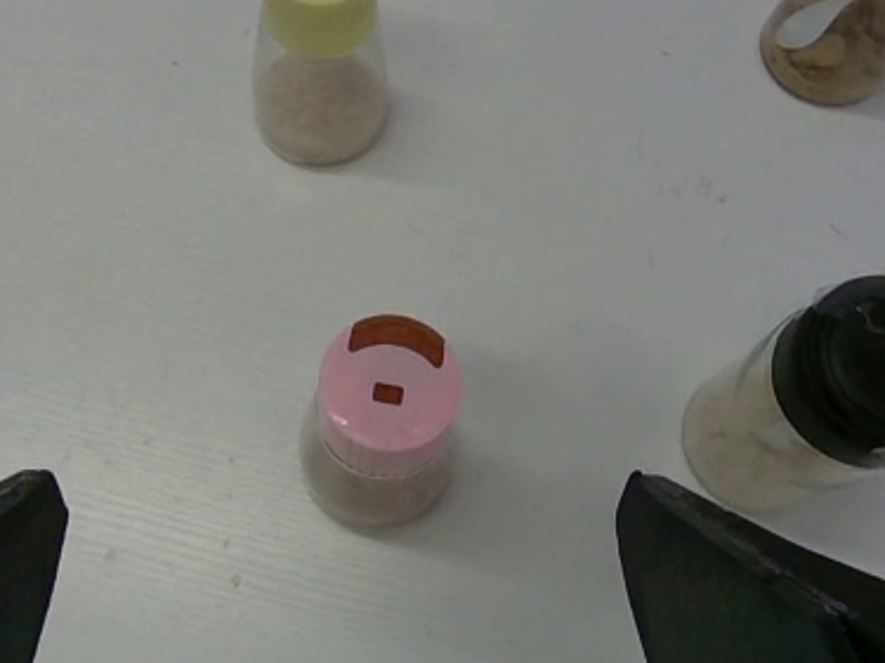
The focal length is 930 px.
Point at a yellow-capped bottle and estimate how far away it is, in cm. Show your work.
Pixel: (319, 62)
Edges: (258, 37), (381, 37)
Span in the image = 381 - 258 = 123 px
Real span ≈ 5.0 cm
Distance = focal length · real span / span in the image = 930 · 5.0 / 123 = 37.8 cm
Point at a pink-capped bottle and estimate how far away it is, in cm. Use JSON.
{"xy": [376, 435], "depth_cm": 29.0}
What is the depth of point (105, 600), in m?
0.374
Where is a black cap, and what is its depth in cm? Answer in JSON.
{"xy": [879, 364], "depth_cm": 29.4}
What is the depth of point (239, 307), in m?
0.416
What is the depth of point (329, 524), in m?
0.386
